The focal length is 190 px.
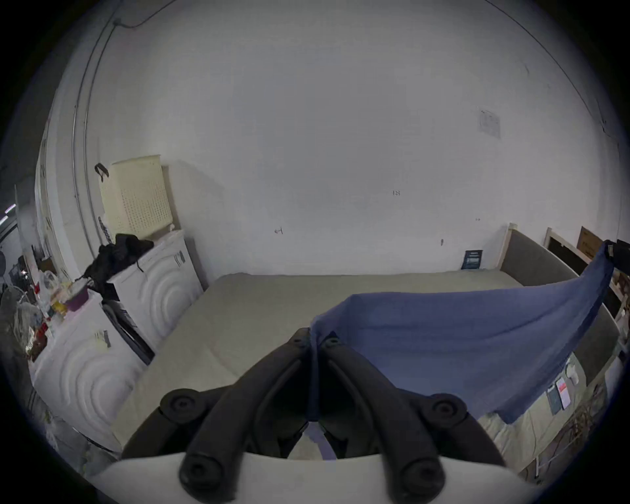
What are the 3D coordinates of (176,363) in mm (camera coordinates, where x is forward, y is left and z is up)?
(521, 557, -441)

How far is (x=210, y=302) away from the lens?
87.7cm

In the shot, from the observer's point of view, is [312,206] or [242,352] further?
[312,206]

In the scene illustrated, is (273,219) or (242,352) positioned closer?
(242,352)

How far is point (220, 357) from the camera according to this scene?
578 millimetres

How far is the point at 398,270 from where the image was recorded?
108.0 centimetres

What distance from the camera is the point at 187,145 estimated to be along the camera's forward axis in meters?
0.823

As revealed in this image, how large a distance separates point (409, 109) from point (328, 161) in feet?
1.700

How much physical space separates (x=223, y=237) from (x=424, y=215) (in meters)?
1.205

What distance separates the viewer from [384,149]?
2.602ft

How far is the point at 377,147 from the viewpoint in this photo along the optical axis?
0.794 m

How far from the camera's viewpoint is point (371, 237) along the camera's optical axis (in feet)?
3.295

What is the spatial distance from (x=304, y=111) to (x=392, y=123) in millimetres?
437

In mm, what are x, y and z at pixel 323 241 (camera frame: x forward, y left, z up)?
(1038, -45, 64)

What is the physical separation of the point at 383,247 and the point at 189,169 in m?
1.256

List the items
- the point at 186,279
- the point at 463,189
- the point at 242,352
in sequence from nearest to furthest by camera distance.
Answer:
the point at 242,352, the point at 463,189, the point at 186,279

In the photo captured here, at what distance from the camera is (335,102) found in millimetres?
707

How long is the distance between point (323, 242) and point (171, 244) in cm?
87.9

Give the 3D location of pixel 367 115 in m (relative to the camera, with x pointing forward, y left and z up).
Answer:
(0.723, -0.253, 0.668)

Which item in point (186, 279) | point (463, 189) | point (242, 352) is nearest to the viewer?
point (242, 352)

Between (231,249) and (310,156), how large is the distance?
2.408 ft

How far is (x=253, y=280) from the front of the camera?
1066 millimetres

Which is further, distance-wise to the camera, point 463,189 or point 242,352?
point 463,189
